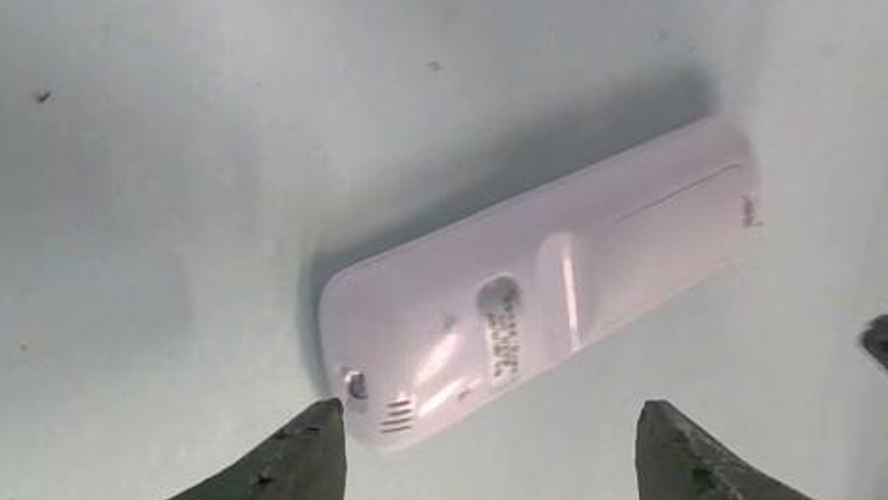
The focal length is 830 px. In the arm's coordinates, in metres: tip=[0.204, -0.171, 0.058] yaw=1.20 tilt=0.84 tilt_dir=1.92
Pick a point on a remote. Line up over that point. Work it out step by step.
Remote: pixel (543, 288)
Spot straight below the gripper: (383, 364)
Error right in the picture ≈ 0.042 m
Error up in the picture ≈ 0.008 m
Picture right, in the arm's axes = (cos(yaw), sin(yaw)) = (cos(1.20), sin(1.20)) = (0.362, 0.932)
Picture up, in the arm's axes = (-sin(yaw), cos(yaw)) = (-0.932, 0.362)
Move = error right × picture right + error up × picture up = 0.042 × (0.362, 0.932) + 0.008 × (-0.932, 0.362) = (0.008, 0.042) m
Goal = tip + move = (0.204, -0.171) + (0.008, 0.042) = (0.212, -0.129) m
Distance to move = √(0.008² + 0.042²) = 0.043 m
Already lined up (within 0.02 m)? 0.043 ≥ 0.02, so no
